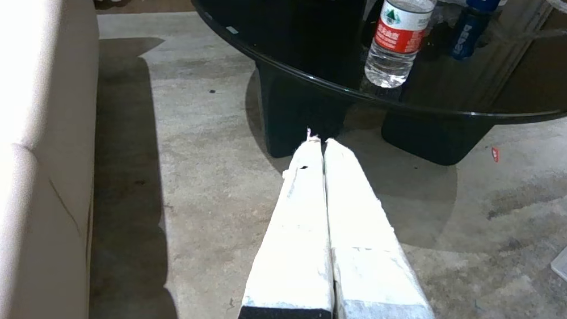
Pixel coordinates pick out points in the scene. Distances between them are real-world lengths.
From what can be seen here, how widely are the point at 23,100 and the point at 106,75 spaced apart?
81.5 cm

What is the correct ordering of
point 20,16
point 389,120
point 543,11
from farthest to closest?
1. point 389,120
2. point 543,11
3. point 20,16

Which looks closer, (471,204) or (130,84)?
(471,204)

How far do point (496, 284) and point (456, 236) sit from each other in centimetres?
13.8

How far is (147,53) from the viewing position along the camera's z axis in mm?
1348

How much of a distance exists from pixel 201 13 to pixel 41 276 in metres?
0.505

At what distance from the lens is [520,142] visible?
3.961ft

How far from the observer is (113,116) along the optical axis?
3.598 feet

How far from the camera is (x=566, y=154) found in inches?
46.85

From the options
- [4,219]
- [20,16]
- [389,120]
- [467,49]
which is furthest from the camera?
[389,120]

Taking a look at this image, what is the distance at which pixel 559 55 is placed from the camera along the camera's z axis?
2.318 feet

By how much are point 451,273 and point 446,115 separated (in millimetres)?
477

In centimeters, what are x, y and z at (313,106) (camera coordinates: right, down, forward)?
(7.5, -13.1, 92.4)

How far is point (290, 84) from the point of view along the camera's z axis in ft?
2.702

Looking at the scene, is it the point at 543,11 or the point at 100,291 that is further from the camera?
the point at 543,11

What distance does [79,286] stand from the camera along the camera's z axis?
508 mm

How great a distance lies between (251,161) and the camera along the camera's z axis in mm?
1026

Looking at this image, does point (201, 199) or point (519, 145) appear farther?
point (519, 145)

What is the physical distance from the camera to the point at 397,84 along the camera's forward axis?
0.555 meters

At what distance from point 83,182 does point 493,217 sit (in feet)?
3.200

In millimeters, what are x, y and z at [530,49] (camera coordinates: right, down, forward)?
(483, -215, 713)

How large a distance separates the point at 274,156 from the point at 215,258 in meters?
0.346

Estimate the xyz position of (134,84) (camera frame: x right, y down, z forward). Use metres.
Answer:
(-0.487, -0.243, 1.211)
